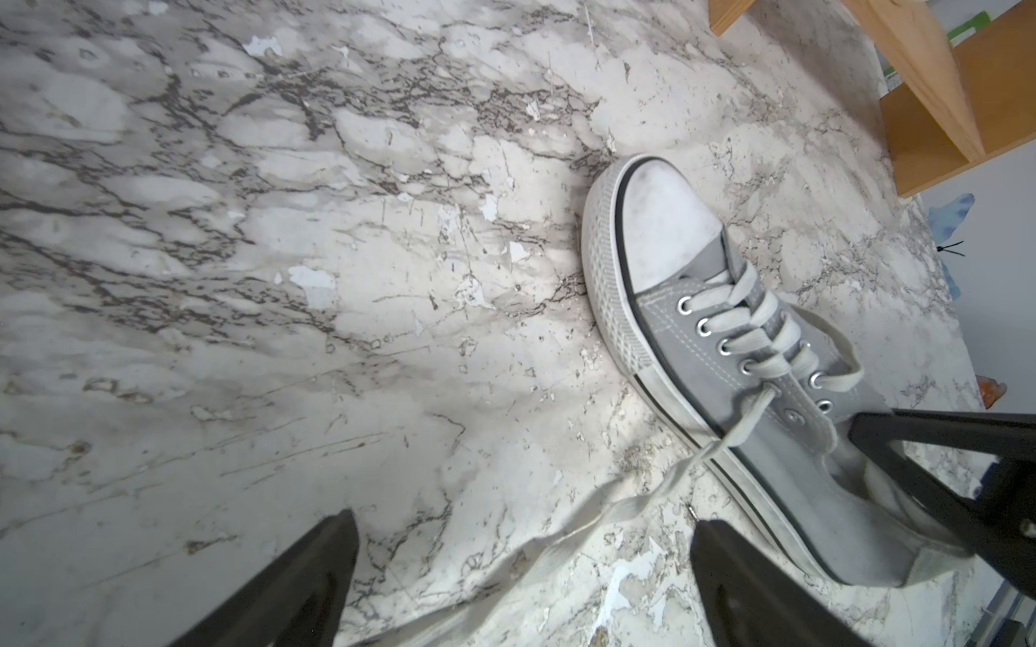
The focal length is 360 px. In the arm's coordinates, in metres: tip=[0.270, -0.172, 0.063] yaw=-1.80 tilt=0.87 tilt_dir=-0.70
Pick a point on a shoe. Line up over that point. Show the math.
Shoe: at (673, 336)
Going straight down, the gripper lands at: (457, 505)
Offset right in the picture ≈ 0.089 m
Offset up in the picture ≈ 0.066 m
Picture right, in the arm's axes = (cos(yaw), sin(yaw)) = (cos(-1.80), sin(-1.80)) = (-0.227, -0.974)
Picture up, in the arm's axes = (-sin(yaw), cos(yaw)) = (0.974, -0.227)
Move = offset right * picture right + offset up * picture up = 0.089 * (-0.227, -0.974) + 0.066 * (0.974, -0.227) = (0.044, -0.102) m
New position = tip + move = (0.270, -0.172) + (0.044, -0.102) = (0.314, -0.274) m
Length of the move = sqrt(0.044^2 + (-0.102)^2) = 0.111 m
Lined up already (within 0.02 m)? 0.111 >= 0.02, so no
